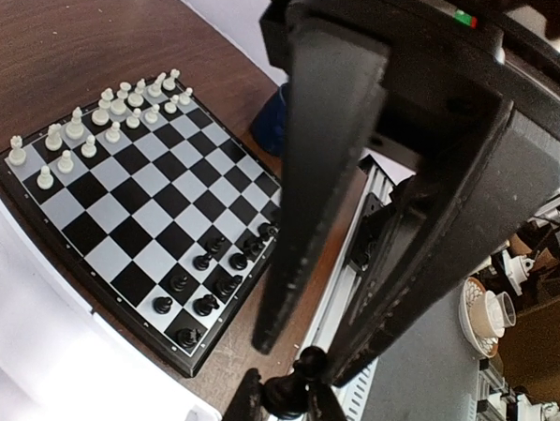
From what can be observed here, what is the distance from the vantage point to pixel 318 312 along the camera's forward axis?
386 millimetres

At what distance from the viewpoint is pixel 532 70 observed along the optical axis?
0.171 feet

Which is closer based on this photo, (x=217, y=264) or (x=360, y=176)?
(x=217, y=264)

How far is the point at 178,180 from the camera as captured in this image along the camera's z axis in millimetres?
333

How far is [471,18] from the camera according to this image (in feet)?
0.174

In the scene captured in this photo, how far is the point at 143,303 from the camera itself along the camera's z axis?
0.249 metres

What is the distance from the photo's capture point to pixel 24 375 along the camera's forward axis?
16.6 cm

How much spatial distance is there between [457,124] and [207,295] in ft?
0.865

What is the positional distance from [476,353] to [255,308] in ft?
2.027

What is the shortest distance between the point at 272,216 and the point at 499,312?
0.592 m

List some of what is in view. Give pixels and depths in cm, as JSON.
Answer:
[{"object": "black pawn", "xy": [292, 384], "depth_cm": 7.9}]

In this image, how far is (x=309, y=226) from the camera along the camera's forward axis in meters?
0.066

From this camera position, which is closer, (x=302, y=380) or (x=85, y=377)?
(x=302, y=380)

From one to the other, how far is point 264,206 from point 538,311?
2.857m

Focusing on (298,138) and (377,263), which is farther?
(377,263)

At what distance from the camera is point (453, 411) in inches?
17.84

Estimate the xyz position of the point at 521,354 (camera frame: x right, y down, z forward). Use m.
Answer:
(1.914, 1.126, 1.811)

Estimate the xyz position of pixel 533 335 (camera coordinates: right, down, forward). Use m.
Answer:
(2.063, 0.995, 1.853)
